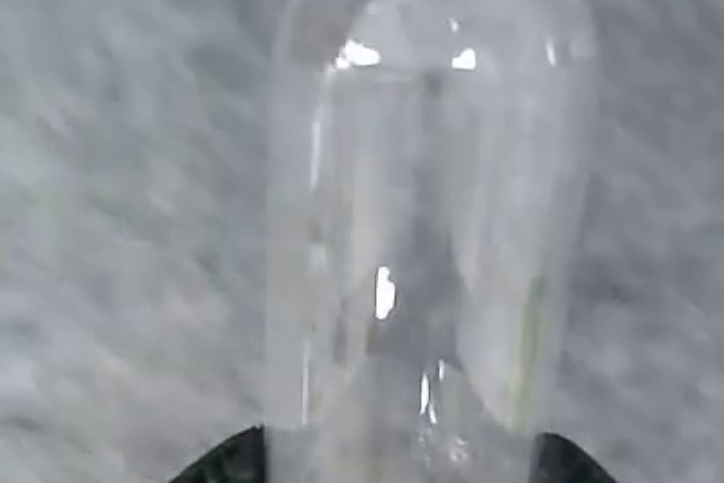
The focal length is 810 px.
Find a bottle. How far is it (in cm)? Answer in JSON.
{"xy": [436, 51], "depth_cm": 10.7}
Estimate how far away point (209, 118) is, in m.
0.12
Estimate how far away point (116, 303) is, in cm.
13.0
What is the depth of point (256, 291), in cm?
13.0
